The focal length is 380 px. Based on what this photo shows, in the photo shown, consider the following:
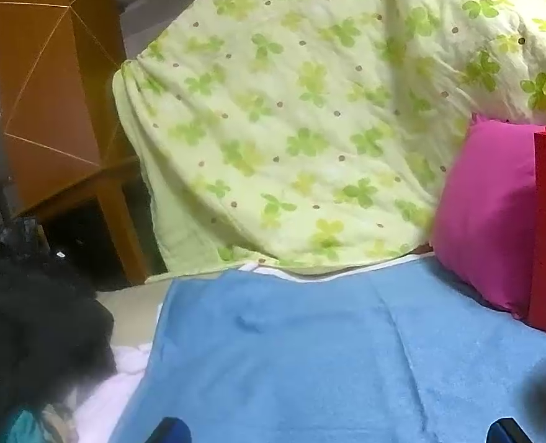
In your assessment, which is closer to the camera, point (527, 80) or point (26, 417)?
point (26, 417)

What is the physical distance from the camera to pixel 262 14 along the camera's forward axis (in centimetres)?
116.0

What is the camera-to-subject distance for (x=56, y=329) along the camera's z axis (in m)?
0.688

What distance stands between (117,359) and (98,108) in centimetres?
79.4

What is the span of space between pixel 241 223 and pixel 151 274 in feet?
1.223

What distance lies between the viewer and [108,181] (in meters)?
1.119

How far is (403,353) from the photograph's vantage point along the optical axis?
56.8 centimetres

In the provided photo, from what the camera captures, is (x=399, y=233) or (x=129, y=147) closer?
(x=399, y=233)

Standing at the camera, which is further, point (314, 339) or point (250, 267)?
point (250, 267)

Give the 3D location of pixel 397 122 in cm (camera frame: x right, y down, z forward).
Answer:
(38.1, -33.3, 114.0)

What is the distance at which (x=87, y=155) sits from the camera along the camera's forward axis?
1.092 meters

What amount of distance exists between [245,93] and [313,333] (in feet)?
2.743

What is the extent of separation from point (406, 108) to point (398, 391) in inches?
34.57

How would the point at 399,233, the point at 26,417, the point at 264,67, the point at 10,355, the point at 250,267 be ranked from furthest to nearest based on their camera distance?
the point at 264,67, the point at 399,233, the point at 250,267, the point at 10,355, the point at 26,417

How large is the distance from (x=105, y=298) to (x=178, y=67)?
2.643 feet

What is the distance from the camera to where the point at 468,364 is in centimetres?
49.3

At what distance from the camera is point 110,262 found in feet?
3.902

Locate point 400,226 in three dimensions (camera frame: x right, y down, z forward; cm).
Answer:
(37.6, 0.7, 108.1)

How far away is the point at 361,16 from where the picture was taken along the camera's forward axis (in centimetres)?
110.9

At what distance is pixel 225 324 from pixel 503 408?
60.9cm

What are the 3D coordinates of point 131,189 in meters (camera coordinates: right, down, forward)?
(-0.489, -0.128, 1.243)

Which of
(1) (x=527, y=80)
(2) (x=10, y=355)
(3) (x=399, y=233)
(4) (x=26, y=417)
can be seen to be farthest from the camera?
(3) (x=399, y=233)

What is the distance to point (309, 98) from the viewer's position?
3.904ft
